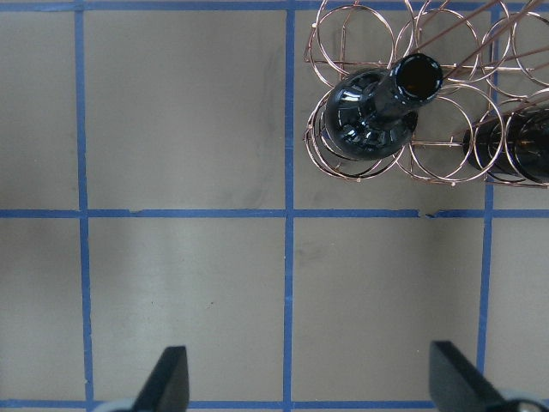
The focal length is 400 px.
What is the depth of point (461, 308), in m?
0.481
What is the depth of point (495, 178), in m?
0.422
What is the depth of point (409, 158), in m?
0.467
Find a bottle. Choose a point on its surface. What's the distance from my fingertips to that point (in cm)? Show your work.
Where the fingertips would meet: pixel (306, 352), depth ~ 16.0 cm
Bottle: pixel (371, 115), depth ~ 27.3 cm
Ahead = object depth - fingertip depth = 27.3 - 16.0 = 11.3 cm
Right of the fingertips ~ 5.2 cm
Down from the fingertips ~ -12.1 cm
Straight-line distance = sqrt(ahead**2 + right**2 + down**2) = sqrt(11.3**2 + 5.2**2 + (-12.1)**2) = 17.4 cm
